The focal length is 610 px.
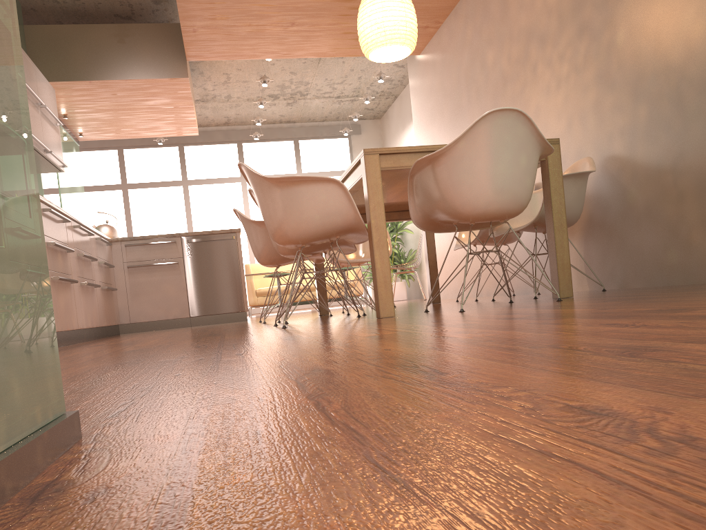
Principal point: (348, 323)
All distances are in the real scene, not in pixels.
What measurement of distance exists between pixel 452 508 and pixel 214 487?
6.0 inches

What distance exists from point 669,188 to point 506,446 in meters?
3.47

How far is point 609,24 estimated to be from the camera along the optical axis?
3.68m

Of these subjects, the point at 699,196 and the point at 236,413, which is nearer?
the point at 236,413

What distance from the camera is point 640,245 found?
3.62m

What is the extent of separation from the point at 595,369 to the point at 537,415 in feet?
0.78

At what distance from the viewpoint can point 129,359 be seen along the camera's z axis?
68.6 inches

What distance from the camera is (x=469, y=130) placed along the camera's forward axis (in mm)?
2653

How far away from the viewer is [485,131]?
2661 millimetres

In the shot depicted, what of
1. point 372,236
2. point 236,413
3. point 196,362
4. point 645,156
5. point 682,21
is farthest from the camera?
point 645,156

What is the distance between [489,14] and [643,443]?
5.61 m

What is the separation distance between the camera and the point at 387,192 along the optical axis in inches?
159

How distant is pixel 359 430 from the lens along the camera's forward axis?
0.49m

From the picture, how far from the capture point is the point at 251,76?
864cm

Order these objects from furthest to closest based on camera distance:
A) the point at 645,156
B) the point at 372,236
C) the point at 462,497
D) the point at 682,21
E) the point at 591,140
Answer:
the point at 591,140
the point at 645,156
the point at 682,21
the point at 372,236
the point at 462,497

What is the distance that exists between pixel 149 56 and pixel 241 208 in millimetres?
4603

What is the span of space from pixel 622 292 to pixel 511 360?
8.53ft

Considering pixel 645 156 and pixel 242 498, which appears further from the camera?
pixel 645 156

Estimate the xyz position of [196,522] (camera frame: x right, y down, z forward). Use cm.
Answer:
(-8, 10, 31)

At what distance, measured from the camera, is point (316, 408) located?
0.61 metres

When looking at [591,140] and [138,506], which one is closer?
[138,506]

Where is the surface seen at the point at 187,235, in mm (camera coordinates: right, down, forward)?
(-1528, -841, 5790)

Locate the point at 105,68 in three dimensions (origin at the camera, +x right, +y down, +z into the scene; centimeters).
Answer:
(-252, -264, 630)
